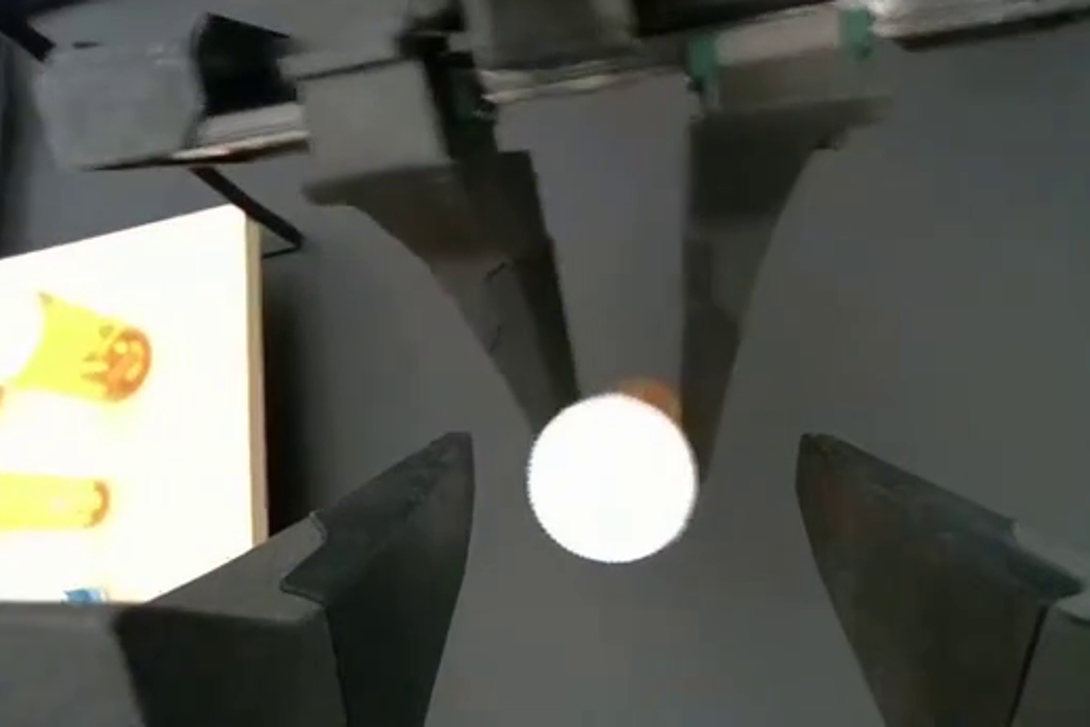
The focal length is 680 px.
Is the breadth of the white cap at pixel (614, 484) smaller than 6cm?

yep

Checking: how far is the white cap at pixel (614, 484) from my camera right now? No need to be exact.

~10cm

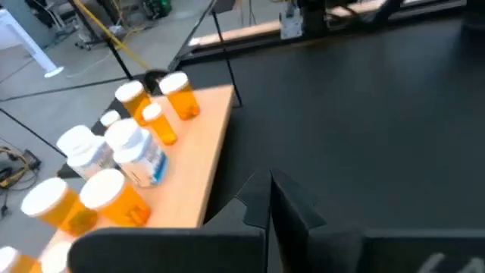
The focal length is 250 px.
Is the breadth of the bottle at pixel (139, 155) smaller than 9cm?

yep

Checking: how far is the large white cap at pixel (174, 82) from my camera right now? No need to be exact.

~38cm

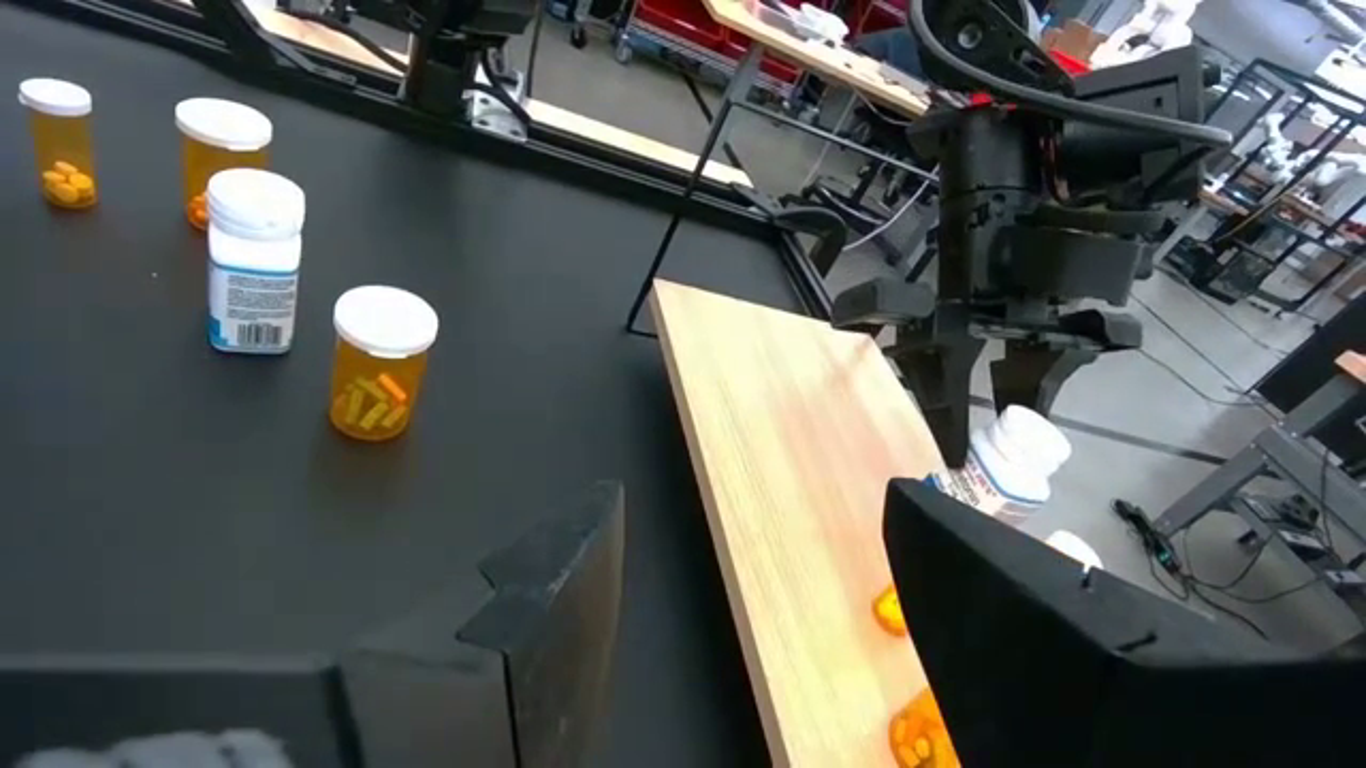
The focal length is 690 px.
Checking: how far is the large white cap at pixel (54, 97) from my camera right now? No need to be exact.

~35cm

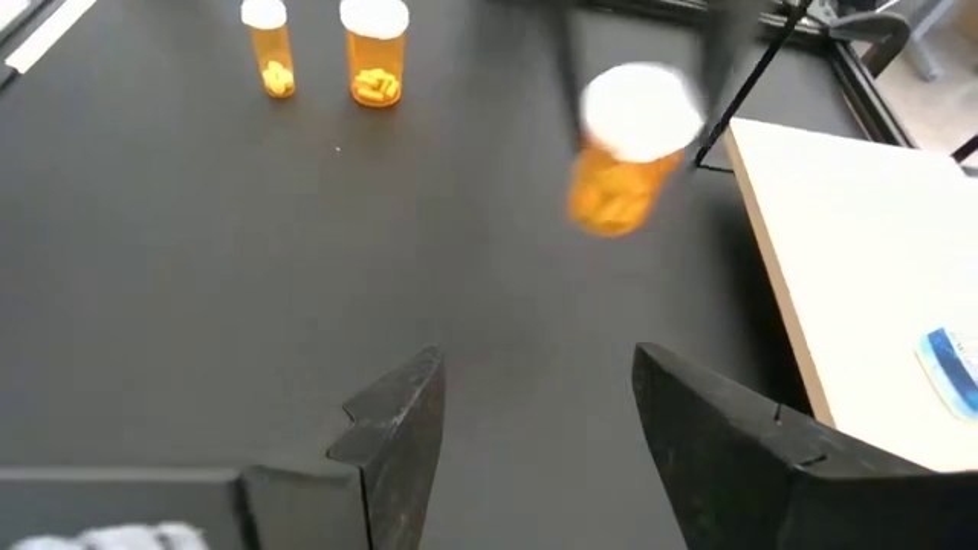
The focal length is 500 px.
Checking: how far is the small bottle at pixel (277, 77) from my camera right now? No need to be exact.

~35cm

